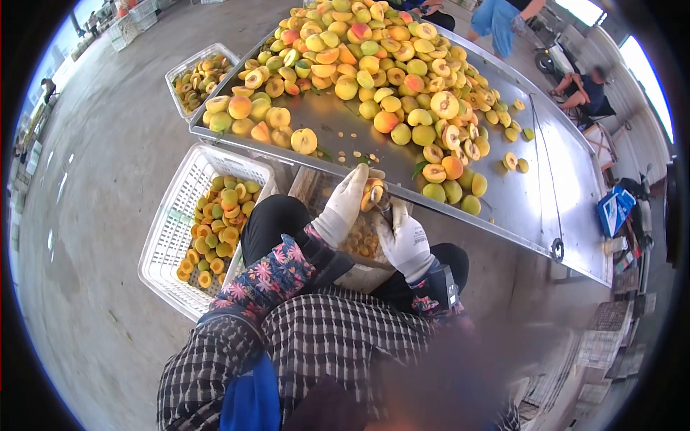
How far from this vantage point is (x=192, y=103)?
72.7 cm

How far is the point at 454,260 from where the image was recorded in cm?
44.4

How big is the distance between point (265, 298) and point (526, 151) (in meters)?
1.01

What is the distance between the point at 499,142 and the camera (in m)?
0.64

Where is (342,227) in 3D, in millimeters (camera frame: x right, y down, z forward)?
(-2, 23, 338)

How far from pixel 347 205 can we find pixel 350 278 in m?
0.56

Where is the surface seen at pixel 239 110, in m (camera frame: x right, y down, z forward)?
(-0.248, -0.242, 0.445)

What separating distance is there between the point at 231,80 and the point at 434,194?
67.2 cm

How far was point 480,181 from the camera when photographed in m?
0.51

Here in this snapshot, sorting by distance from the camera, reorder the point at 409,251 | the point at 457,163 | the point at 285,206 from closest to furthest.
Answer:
the point at 409,251, the point at 285,206, the point at 457,163

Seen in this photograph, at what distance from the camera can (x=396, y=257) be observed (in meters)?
0.34

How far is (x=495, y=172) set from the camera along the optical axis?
0.59 metres

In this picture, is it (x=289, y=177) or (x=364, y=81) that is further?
(x=289, y=177)

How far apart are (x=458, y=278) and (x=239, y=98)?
0.66 meters

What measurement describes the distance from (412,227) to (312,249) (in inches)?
6.32

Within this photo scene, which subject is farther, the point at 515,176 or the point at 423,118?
the point at 515,176

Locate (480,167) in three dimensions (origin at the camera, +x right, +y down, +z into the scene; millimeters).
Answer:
(425, -141, 589)

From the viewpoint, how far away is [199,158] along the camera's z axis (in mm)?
674

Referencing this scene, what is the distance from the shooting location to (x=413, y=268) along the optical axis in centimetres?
34.4

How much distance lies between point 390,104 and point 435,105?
0.410 ft

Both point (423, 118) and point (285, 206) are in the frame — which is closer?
point (285, 206)

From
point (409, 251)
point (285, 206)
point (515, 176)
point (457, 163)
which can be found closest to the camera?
point (409, 251)

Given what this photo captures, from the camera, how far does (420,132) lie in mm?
528
